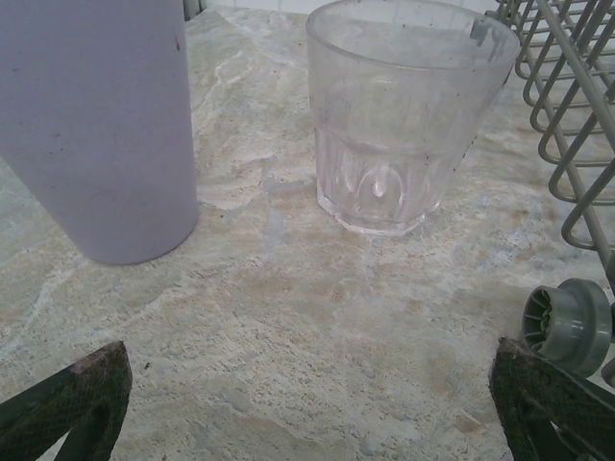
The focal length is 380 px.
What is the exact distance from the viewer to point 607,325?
4.75 inches

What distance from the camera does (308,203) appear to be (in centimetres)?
20.9

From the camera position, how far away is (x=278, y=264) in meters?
0.178

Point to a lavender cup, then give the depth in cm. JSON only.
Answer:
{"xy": [96, 125], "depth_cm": 11.9}

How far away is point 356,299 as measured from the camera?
0.166 m

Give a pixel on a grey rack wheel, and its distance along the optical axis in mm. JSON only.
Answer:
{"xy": [570, 322], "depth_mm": 125}

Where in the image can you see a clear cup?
(405, 106)

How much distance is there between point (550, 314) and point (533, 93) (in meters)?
0.254

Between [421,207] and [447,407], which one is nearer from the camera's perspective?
[447,407]

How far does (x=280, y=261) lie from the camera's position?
179 millimetres

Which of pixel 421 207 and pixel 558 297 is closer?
pixel 558 297

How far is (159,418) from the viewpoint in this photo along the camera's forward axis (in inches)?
5.09

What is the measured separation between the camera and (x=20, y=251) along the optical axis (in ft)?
0.585

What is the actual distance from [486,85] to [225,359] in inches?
5.51

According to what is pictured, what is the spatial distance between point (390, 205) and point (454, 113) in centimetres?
5.6

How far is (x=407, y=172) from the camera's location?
0.537 feet

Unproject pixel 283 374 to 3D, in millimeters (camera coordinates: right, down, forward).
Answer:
(-8, 53, 142)

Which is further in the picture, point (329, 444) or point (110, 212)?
point (110, 212)

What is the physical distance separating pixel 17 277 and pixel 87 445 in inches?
4.88

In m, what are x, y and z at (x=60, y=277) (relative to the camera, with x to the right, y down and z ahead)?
(-0.112, 0.020, 0.169)
